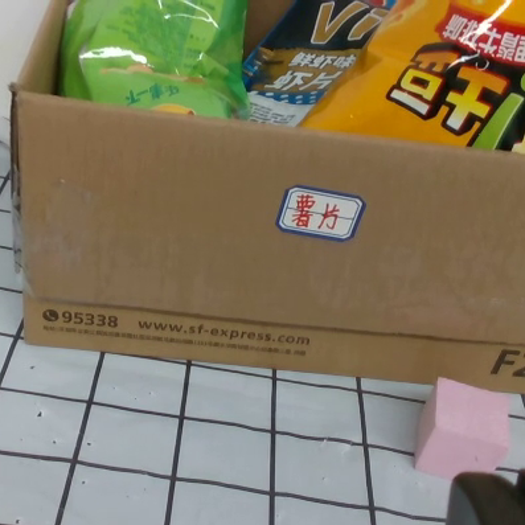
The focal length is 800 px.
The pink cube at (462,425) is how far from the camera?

0.407 m

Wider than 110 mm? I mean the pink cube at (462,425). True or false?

false

